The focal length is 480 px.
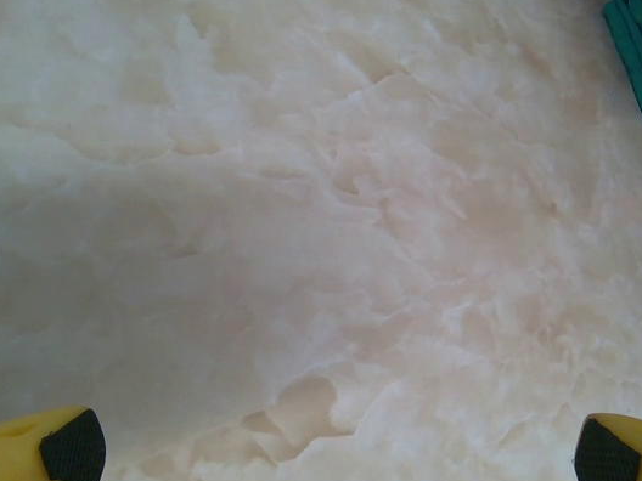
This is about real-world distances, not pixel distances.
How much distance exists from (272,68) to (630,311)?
0.884 ft

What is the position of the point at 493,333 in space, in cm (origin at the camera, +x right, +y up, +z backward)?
(8.8, -4.8, -24.1)

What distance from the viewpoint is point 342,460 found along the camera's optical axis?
0.182m

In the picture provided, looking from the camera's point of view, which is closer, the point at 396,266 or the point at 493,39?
the point at 396,266

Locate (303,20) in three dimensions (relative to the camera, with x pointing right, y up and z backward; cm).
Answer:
(-0.9, 11.9, -26.2)

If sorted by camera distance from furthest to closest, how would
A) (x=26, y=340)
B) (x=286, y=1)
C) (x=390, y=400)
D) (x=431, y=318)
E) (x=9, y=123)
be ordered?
(x=286, y=1) → (x=431, y=318) → (x=390, y=400) → (x=9, y=123) → (x=26, y=340)

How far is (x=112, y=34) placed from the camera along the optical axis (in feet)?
0.676

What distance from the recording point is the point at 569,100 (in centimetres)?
36.6

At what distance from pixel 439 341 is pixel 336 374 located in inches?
2.32

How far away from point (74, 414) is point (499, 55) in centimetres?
34.9

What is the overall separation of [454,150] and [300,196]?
11.2 cm

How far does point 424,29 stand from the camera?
31.1 centimetres

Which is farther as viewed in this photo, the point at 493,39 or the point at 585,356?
the point at 493,39

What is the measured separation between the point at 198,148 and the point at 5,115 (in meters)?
0.069

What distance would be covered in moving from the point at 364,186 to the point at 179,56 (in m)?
0.103

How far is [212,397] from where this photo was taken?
170 mm

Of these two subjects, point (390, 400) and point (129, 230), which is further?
point (390, 400)

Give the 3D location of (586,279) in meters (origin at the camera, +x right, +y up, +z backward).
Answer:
(0.167, -0.025, -0.294)

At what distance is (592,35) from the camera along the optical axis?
42.8 centimetres

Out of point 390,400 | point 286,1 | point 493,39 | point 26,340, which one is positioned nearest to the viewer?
point 26,340

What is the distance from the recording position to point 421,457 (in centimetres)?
19.7

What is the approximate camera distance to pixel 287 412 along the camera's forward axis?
179 millimetres

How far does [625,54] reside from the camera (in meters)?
0.434
